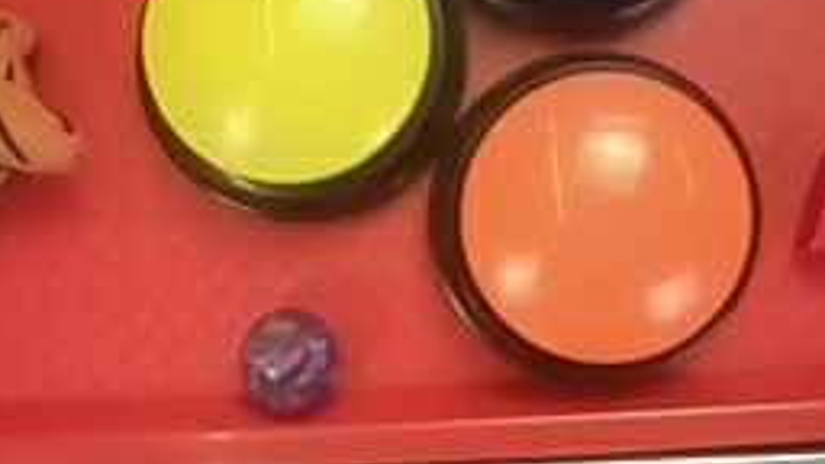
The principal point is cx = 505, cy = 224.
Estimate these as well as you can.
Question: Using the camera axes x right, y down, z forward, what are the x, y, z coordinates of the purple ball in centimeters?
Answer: (-5.4, 3.4, 26.9)

